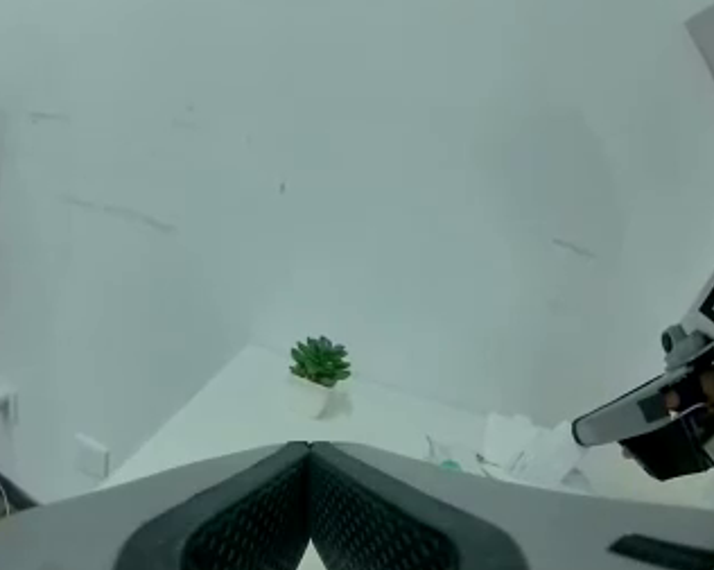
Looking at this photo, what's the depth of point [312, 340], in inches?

14.7in

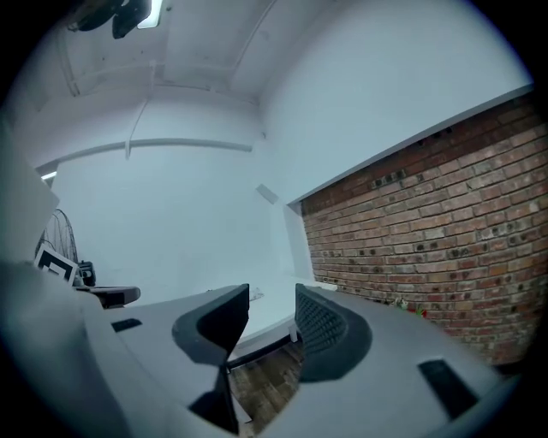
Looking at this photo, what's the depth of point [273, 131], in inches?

48.2in

